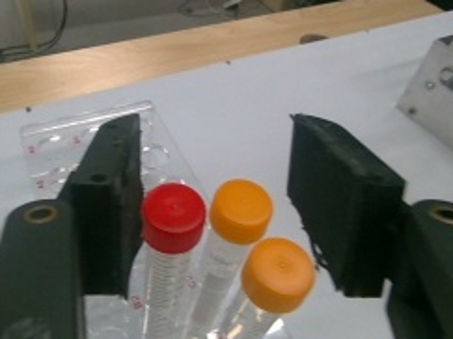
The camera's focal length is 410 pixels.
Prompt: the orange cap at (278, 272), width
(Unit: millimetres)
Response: About 20 mm.

